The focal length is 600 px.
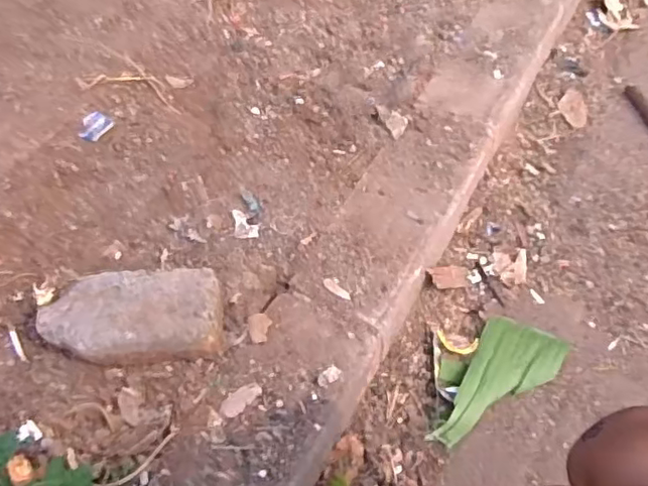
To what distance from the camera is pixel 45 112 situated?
1034 millimetres

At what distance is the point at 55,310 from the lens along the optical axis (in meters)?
0.72

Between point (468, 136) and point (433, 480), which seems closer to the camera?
point (433, 480)

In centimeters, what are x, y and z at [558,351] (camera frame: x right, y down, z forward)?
(33.5, 15.4, 84.3)

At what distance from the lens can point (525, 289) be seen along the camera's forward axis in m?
0.92

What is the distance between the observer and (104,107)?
103.2cm

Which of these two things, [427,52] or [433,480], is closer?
[433,480]

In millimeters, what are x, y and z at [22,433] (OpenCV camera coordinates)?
(-324, 205, 672)

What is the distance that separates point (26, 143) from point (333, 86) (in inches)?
19.79

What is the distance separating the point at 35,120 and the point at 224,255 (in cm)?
44.1

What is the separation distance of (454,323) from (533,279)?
0.507ft

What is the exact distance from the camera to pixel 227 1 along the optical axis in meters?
1.20

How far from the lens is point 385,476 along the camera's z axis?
753 mm

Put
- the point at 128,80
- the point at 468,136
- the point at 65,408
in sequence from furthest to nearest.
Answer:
the point at 128,80, the point at 468,136, the point at 65,408

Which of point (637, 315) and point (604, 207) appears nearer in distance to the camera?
point (637, 315)

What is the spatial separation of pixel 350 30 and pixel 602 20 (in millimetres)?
605

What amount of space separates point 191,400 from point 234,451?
0.08 metres

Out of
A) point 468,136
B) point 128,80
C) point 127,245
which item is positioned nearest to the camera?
point 127,245

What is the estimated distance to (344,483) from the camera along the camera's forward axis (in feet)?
2.42

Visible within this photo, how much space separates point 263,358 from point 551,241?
0.51m

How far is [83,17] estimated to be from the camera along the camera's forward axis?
1.17 m

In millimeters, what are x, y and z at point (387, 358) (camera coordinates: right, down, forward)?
(88, 159, 829)

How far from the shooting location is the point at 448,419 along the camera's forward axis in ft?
2.58
